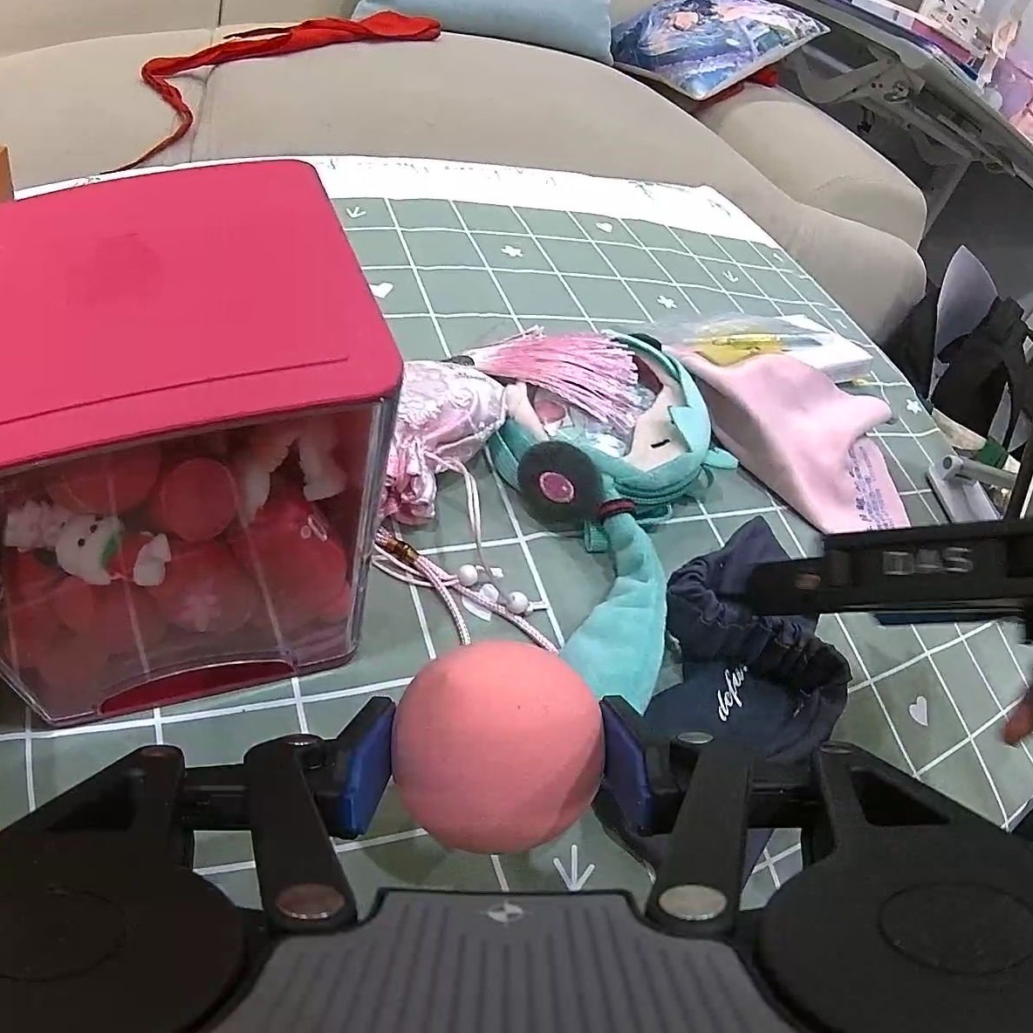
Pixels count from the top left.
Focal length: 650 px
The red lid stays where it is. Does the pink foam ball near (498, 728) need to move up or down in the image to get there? up
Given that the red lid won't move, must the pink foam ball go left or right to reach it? left
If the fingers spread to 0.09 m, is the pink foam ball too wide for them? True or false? false
